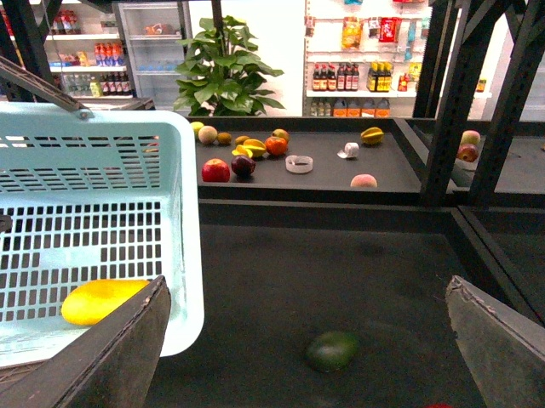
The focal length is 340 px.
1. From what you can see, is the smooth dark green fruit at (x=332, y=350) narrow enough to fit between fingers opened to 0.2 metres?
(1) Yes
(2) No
(1)
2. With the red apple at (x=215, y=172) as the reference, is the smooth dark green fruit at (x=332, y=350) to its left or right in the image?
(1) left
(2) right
(2)
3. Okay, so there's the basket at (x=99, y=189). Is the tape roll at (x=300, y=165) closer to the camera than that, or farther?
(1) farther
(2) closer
(1)
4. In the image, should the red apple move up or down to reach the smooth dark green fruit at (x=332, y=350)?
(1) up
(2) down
(2)
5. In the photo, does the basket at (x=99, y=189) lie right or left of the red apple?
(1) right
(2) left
(2)
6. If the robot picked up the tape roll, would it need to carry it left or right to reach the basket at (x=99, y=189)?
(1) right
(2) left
(2)
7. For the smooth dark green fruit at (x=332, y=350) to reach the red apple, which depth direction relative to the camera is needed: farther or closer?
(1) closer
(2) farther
(2)
